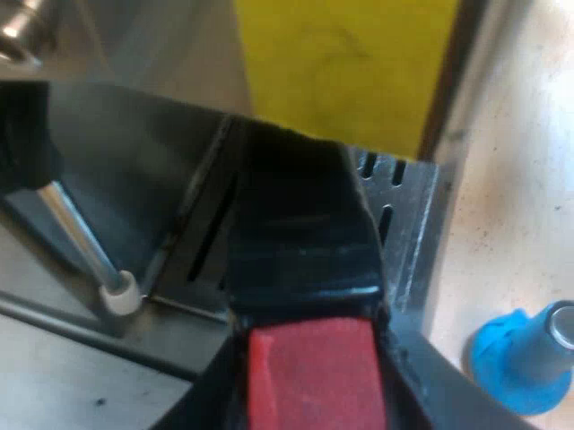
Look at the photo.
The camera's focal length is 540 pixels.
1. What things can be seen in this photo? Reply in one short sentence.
There is a metal machine with a slotted tray, a thin metal tube with a pale tip, a black and red object, a yellow panel and a blue object with a metallic top.
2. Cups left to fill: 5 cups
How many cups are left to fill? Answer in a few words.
5 cups
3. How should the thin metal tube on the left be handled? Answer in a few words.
Gently, as it may be hot.
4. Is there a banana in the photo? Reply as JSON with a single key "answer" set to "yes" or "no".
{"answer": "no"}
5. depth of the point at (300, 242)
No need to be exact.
Approximately 94 millimetres.
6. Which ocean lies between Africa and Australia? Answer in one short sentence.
The Indian Ocean lies between Africa and Australia.
